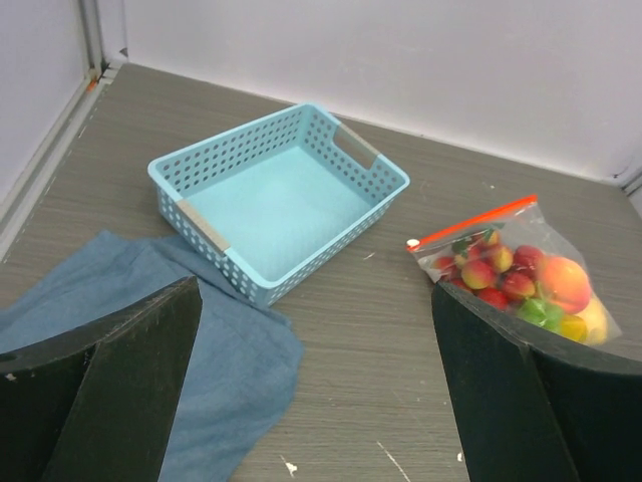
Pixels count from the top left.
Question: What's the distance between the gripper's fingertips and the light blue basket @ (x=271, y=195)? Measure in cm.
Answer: 44.2 cm.

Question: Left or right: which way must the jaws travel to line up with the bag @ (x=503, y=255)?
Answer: Right.

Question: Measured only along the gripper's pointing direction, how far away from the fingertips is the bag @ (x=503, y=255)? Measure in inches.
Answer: 8.6 in.

